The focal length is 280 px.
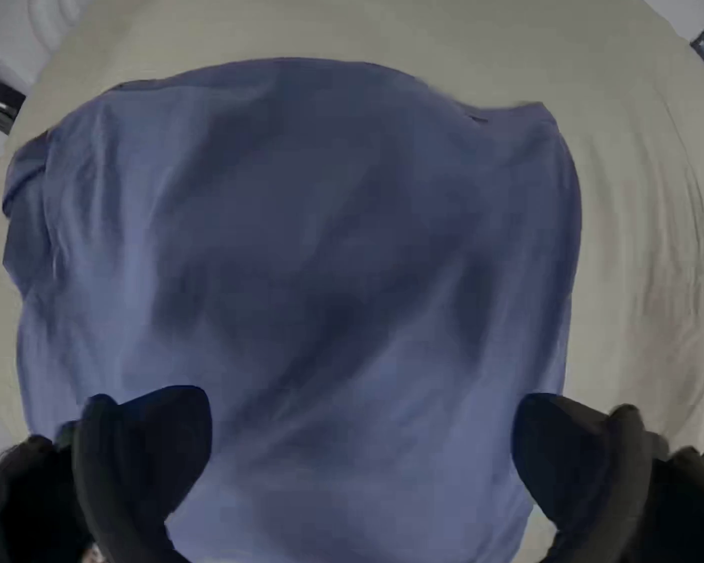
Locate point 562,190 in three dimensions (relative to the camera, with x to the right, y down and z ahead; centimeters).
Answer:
(14.4, -6.1, 15.2)

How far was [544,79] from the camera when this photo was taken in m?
0.15

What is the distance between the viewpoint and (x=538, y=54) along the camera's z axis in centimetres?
15.0

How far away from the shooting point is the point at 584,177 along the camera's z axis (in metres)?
0.15

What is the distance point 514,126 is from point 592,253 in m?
0.10

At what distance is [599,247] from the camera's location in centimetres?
14.7

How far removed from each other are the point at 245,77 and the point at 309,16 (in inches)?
3.39

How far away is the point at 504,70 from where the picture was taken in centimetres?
14.9

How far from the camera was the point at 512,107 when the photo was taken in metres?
0.15

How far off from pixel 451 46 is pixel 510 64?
4.9 cm

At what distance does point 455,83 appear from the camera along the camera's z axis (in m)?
0.15

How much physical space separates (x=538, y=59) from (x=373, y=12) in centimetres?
14.1

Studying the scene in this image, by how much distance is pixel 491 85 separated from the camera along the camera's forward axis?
0.15m

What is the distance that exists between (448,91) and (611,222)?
15.3 cm

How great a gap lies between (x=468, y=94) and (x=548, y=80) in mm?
88

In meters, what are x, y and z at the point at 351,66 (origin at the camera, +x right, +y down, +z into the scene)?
(-0.002, -0.135, 0.145)

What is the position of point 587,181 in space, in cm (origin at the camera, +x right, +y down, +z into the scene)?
(17.0, -6.9, 14.9)

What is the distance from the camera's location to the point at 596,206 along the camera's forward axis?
0.490 ft
